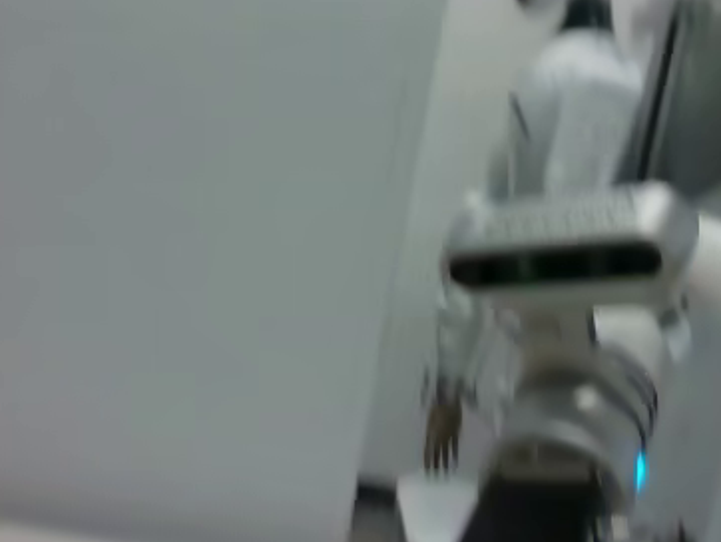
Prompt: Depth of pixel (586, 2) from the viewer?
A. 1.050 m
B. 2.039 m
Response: B

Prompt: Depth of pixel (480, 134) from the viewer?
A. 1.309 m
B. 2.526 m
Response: B

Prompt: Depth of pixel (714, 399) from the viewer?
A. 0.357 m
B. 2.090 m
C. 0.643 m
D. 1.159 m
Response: B

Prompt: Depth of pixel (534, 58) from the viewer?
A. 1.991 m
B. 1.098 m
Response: A

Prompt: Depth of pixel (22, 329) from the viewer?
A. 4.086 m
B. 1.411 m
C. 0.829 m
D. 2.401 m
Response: C

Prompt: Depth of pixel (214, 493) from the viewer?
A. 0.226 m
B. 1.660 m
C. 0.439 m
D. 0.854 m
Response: D

